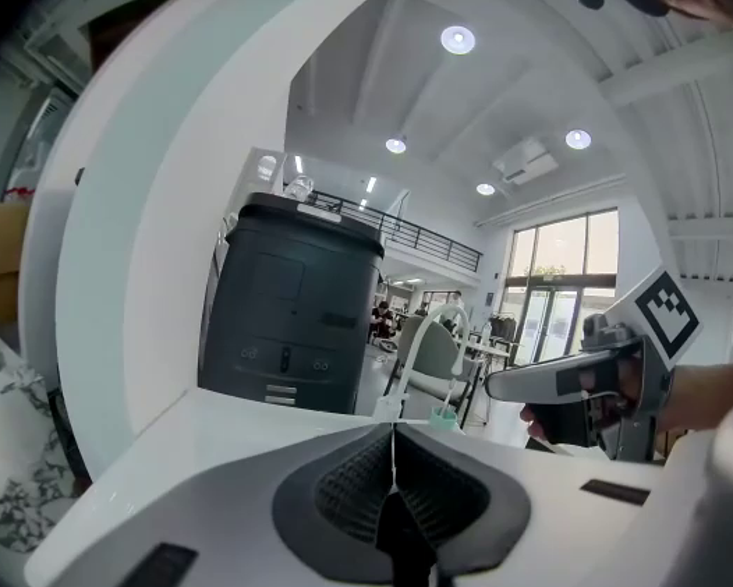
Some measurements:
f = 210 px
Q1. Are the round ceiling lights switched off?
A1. No, the round ceiling lights are glowing.

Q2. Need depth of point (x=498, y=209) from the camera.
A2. About 18.0 ft

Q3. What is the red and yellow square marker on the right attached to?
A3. The square marker is actually black and white, and it is attached to the hand-held device on the right.

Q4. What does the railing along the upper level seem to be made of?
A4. The railing seems to be made of dark metal.

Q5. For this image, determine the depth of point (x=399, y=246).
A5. About 19.5 ft

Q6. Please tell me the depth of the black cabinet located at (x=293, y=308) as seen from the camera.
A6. About 2.1 ft

